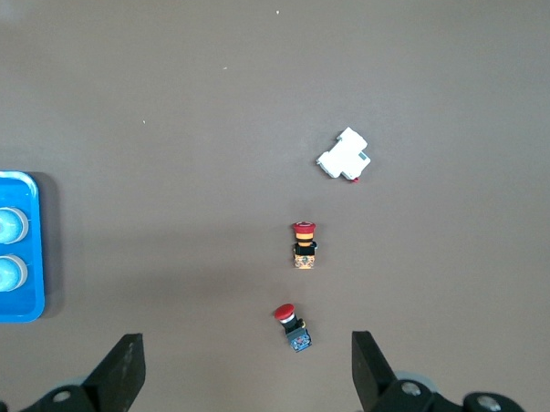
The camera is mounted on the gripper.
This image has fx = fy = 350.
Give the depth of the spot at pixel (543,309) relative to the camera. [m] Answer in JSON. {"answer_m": 0.640}
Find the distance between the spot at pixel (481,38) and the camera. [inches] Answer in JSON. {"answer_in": 23.6}
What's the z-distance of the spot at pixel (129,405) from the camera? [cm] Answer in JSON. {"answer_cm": 13.2}
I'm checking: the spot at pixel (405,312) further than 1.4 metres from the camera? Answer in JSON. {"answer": false}
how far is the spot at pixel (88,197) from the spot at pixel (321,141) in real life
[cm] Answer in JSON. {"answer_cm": 42.0}
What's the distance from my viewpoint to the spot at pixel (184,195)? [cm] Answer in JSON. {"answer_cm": 61.8}
